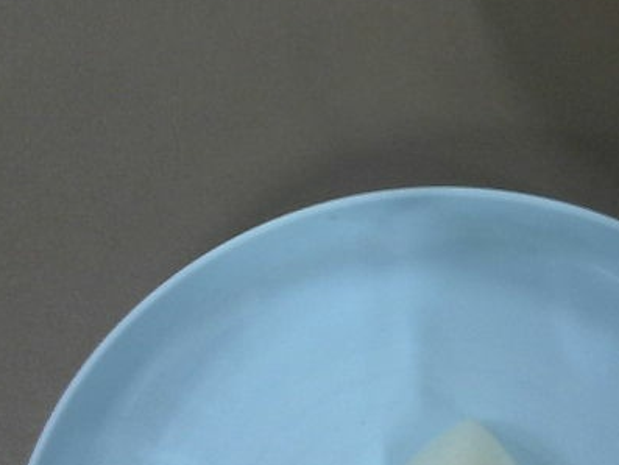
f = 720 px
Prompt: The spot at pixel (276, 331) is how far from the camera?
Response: approx. 169 millimeters

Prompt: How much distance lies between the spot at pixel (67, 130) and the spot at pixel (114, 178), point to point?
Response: approx. 16 millimeters

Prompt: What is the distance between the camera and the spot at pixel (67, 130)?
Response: approx. 180 millimeters

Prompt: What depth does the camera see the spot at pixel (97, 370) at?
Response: approx. 161 millimeters

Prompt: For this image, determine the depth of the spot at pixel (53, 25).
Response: approx. 177 millimeters

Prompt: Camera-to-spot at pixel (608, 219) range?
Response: approx. 145 millimeters

